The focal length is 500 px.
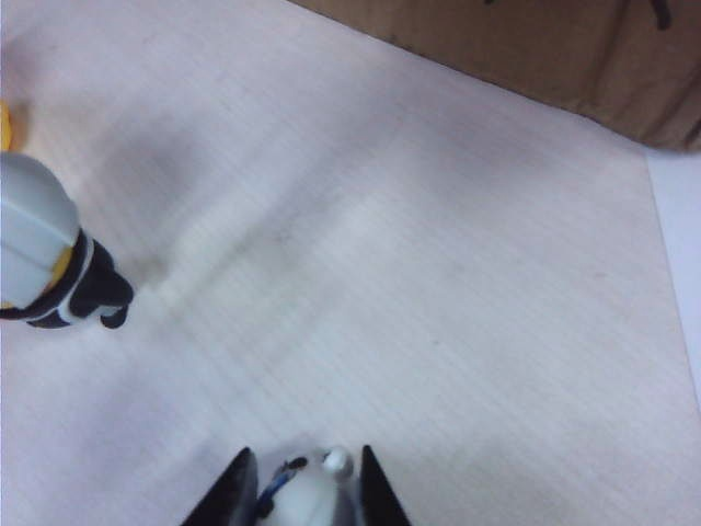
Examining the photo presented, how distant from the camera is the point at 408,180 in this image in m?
0.154

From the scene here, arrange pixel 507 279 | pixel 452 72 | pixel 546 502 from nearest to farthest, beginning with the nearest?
pixel 546 502, pixel 507 279, pixel 452 72

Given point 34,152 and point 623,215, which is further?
point 34,152

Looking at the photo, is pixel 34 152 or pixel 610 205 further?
pixel 34 152

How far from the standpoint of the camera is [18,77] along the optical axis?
0.627 ft

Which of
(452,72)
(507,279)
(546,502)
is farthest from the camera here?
(452,72)

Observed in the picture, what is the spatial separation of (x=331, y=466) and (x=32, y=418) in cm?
9.1

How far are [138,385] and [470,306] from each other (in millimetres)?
93

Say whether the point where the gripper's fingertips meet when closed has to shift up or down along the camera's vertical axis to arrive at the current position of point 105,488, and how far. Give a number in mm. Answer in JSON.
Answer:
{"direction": "down", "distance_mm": 20}

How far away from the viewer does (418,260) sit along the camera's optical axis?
14.3 centimetres

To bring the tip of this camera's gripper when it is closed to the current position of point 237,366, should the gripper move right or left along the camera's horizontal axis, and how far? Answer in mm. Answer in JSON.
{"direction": "left", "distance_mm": 24}

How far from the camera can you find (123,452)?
0.130 m

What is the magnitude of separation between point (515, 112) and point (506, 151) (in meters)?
0.016

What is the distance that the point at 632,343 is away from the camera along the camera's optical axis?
0.419ft

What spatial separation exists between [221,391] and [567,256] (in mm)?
102

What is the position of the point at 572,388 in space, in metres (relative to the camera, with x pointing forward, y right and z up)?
(0.125, 0.054, -0.032)

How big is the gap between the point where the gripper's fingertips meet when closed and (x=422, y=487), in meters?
0.038

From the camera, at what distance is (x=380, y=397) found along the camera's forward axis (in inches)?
5.08

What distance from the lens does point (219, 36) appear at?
0.188 m

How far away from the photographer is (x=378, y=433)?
0.125 m

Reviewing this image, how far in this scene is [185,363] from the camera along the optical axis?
0.453ft

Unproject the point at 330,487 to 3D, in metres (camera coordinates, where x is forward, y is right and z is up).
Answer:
(0.095, -0.005, -0.043)

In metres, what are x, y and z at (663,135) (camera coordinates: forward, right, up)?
(0.143, 0.088, 0.036)

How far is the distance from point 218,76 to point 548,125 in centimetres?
11.5

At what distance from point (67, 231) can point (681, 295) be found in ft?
0.486

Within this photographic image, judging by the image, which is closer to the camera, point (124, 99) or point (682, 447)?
point (682, 447)

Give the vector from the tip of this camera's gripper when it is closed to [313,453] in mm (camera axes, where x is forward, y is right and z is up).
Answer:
(29, -2, -11)
